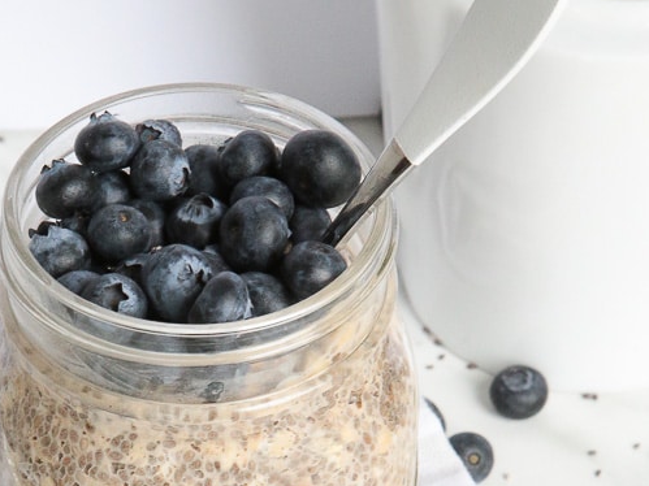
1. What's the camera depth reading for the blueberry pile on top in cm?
~43.6cm
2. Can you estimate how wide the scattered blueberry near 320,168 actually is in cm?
~1.5cm
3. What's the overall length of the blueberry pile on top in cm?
~5.8cm
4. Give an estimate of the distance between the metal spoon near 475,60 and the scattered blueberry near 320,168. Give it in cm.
~3.5cm
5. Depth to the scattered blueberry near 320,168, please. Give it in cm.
~43.9cm
